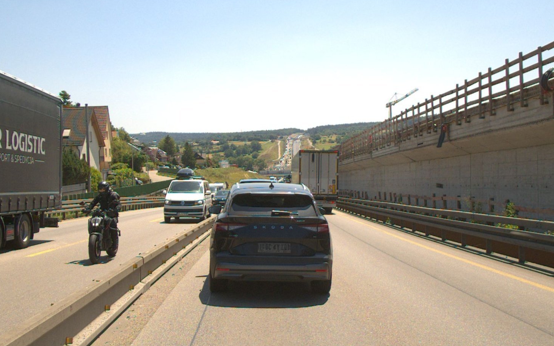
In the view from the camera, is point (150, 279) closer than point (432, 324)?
No

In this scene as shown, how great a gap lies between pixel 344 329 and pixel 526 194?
18.6m

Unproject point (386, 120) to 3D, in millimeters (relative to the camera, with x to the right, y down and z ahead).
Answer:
(7410, -3358, 41688)

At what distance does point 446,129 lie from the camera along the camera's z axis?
28.6 meters

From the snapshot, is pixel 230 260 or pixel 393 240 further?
pixel 393 240

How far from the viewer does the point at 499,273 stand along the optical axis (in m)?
11.8

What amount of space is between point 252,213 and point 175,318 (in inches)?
69.8

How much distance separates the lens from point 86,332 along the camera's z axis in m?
5.98

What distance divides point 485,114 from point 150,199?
107ft

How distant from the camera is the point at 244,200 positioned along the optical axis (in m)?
8.41

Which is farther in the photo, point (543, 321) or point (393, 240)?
point (393, 240)

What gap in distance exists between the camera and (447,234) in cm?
1999

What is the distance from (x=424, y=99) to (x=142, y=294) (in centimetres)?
2547

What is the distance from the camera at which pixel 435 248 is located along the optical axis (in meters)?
16.7

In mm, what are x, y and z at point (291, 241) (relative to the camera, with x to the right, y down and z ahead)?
(192, 869, 8153)

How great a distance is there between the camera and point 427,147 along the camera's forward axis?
3296cm

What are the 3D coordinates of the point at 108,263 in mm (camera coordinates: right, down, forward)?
(-3473, 1782, 12487)

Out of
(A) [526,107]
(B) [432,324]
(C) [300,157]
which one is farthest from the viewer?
(C) [300,157]

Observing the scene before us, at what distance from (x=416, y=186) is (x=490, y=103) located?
52.7ft

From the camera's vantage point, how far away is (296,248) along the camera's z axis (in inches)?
319

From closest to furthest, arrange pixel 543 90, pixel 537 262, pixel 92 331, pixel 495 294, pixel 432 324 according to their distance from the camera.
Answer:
1. pixel 92 331
2. pixel 432 324
3. pixel 495 294
4. pixel 537 262
5. pixel 543 90

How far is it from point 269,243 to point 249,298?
954mm

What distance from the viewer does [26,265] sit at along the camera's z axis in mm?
12016
